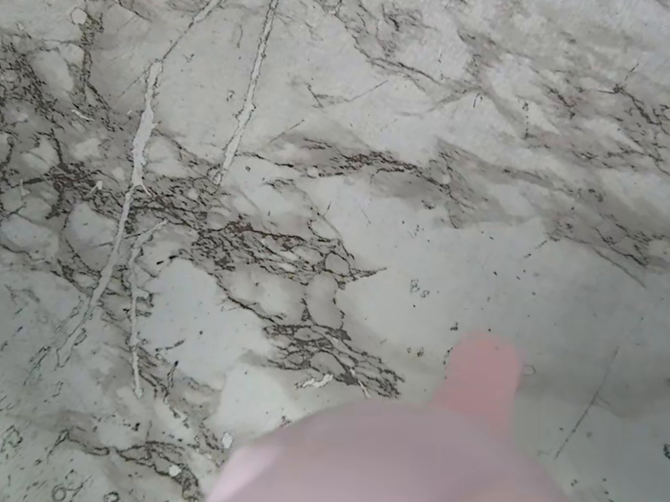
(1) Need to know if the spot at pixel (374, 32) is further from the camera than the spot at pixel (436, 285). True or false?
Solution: True.
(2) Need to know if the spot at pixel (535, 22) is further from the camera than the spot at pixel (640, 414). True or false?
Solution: True.
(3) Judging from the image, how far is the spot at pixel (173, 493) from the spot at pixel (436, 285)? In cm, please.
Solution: ~13.3 centimetres.
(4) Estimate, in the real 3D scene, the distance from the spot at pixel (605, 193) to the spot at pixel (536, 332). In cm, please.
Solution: ~7.1 centimetres.
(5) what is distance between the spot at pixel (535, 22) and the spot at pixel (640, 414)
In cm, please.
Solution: ~18.8 centimetres.
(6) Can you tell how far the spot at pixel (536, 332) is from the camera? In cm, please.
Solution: ~23.1 centimetres.
